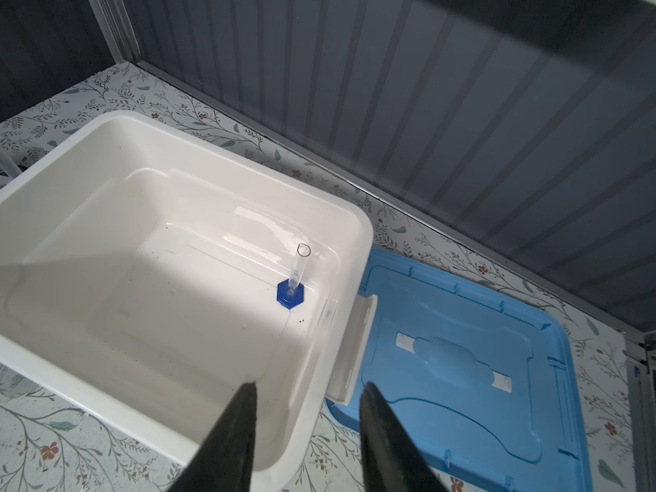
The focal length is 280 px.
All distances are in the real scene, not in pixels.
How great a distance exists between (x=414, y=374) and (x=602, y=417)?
0.269 metres

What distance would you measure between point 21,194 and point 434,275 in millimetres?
518

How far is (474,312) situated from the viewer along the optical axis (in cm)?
44.7

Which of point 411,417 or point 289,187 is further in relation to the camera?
point 411,417

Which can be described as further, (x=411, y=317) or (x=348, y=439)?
(x=411, y=317)

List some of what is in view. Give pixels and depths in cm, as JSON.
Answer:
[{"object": "measuring cylinder", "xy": [295, 277], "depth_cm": 38.1}]

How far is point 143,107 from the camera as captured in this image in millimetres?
539

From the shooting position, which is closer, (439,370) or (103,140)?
(103,140)

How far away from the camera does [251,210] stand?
340mm

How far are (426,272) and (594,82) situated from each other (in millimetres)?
288

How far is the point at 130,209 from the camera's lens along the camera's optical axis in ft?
1.146

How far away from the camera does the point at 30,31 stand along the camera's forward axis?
469 millimetres

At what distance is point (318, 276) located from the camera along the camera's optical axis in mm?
382

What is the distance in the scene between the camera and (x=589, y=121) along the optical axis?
34.8 centimetres

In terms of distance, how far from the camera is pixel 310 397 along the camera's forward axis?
7.62 inches

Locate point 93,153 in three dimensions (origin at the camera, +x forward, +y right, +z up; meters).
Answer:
(0.281, -0.255, 0.095)

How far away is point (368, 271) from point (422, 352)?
132 mm

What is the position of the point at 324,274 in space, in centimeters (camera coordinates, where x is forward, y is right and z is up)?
(37.1, -0.7, -3.5)
